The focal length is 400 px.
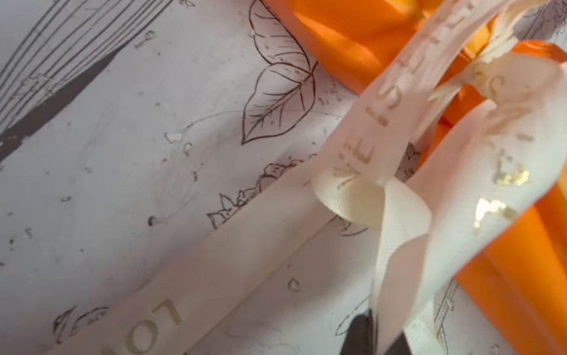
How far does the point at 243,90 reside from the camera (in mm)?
174

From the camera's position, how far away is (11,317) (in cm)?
15.6

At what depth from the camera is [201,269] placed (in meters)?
0.16

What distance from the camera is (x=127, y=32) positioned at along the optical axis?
0.18 m

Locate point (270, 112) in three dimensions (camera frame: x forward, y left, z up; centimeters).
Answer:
(17.2, 0.5, 2.6)

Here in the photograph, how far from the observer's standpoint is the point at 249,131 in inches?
6.69

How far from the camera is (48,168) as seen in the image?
6.50 inches

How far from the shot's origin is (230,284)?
15.8cm

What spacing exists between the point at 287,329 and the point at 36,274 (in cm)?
8.3

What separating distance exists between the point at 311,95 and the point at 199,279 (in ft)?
0.26

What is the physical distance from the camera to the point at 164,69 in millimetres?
174

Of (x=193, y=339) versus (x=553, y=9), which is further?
(x=553, y=9)

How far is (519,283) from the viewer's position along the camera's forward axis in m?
0.11

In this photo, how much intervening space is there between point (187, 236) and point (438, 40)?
109mm

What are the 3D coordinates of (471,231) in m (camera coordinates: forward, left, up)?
(0.088, -0.043, -0.012)

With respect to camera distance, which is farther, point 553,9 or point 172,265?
point 553,9

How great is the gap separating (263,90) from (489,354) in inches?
5.30

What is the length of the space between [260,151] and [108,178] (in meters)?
0.05

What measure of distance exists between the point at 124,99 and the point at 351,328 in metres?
0.12

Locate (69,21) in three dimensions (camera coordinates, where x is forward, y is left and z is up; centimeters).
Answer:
(17.7, 8.3, 6.0)
